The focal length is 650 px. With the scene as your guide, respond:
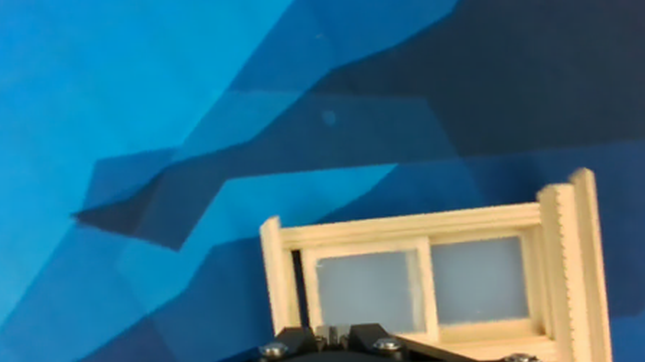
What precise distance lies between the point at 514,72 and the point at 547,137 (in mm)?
35

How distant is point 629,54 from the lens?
0.300m

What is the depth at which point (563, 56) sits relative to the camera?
0.303 metres

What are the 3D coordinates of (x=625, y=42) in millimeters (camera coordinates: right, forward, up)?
(141, 300, 64)

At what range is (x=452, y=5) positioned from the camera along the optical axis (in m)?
0.299

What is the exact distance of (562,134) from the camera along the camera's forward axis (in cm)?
30.6

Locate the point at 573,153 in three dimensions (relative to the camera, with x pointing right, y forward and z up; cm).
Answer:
(11.9, 30.6, 1.3)

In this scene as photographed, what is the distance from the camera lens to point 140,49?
12.11 inches

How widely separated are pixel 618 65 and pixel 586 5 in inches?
1.26

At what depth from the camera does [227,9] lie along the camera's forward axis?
0.994 feet

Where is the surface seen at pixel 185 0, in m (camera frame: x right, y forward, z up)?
(-0.064, 0.303, 0.084)

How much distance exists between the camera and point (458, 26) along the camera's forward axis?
30.0cm

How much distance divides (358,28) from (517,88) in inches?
3.15

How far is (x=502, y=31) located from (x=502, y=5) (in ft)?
0.039

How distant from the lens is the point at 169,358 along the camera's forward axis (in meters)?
0.330

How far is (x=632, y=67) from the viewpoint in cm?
30.1
